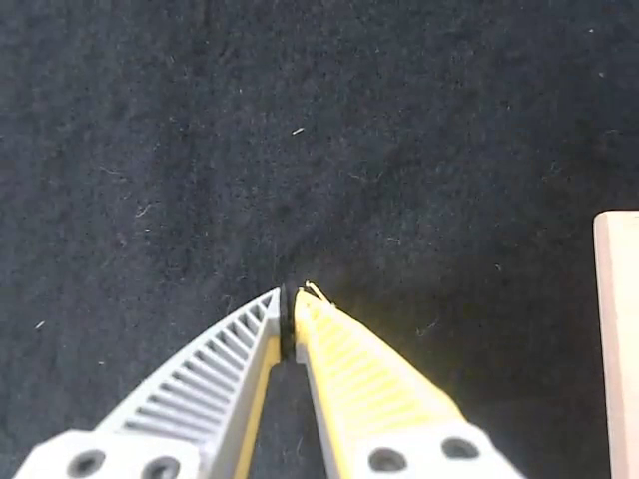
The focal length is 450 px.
(1) Give me the depth of the spot at pixel x=236, y=199. In inches, please. Number only.
Solution: 6.3
(2) What is the depth value of the spot at pixel x=279, y=242? In inches, please. Number only.
Solution: 6.1
(3) What depth would a depth sensor at the camera report for the desk at x=300, y=120? In inches, please. Number only.
Solution: 6.4
